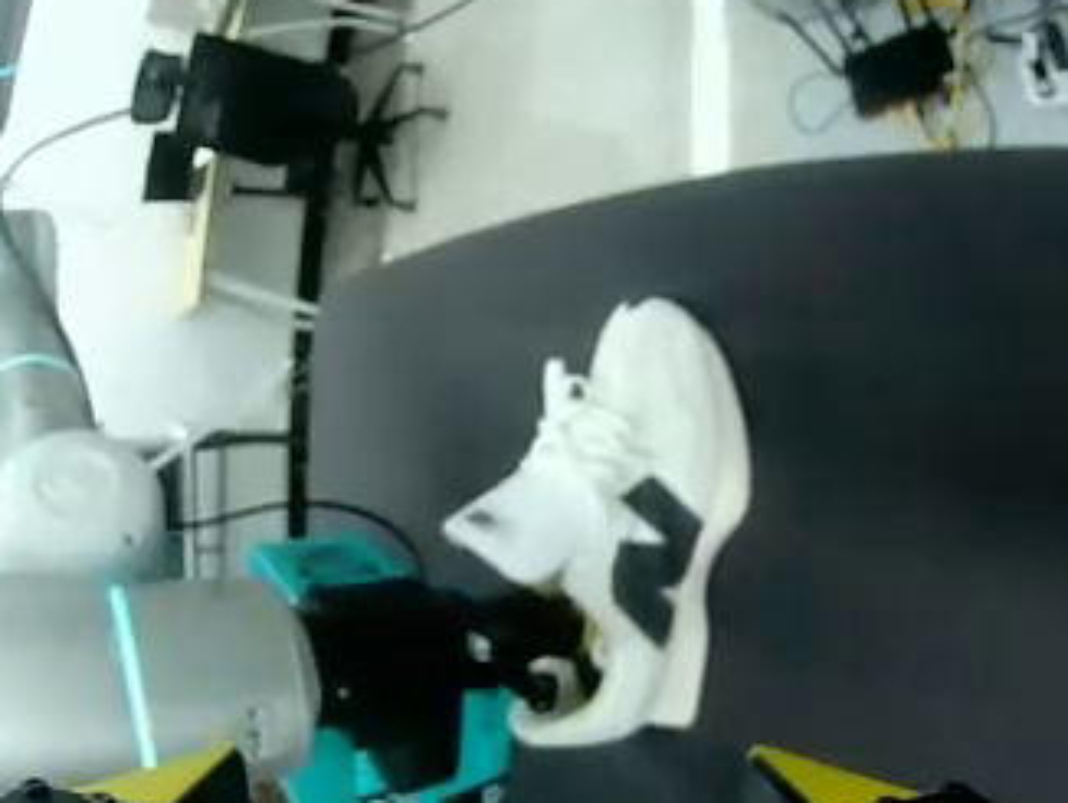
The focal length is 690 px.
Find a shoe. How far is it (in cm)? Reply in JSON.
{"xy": [624, 496], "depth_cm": 40.5}
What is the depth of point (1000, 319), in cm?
26.7
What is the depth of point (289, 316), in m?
3.19
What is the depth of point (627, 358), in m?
0.41
